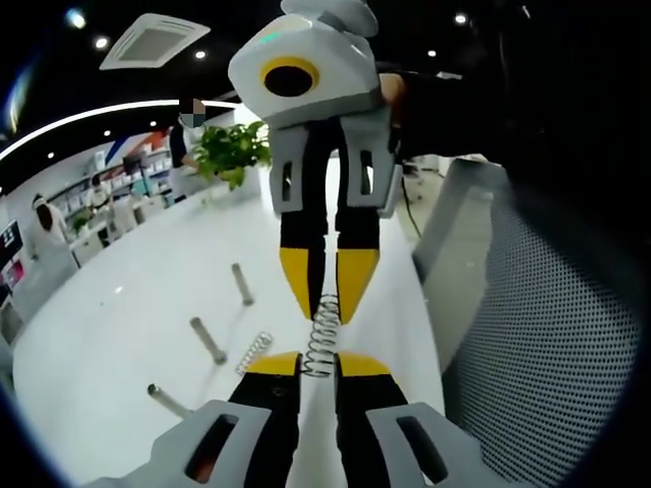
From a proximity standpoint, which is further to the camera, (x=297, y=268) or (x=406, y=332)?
(x=406, y=332)

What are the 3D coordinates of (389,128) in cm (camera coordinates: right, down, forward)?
(3.7, -7.0, 10.5)

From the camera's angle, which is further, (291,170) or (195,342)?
(195,342)

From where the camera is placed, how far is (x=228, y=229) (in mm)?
526

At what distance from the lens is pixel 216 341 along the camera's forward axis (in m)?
0.207

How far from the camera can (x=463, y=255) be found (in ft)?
0.741

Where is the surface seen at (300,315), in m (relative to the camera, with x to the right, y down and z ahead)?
(-0.026, 0.073, 0.236)

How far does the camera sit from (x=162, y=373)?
0.522 ft

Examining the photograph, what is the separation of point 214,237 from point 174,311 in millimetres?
270

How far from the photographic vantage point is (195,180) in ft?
4.063

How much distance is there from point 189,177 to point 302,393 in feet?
5.042

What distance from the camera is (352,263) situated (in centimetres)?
11.7

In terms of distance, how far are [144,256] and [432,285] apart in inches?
26.86

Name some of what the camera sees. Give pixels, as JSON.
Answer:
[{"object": "held spring", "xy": [322, 336]}]

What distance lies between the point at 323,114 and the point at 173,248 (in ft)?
1.758

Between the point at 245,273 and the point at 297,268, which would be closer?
the point at 297,268

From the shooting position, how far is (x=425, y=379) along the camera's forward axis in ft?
0.476

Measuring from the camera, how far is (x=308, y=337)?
0.683ft
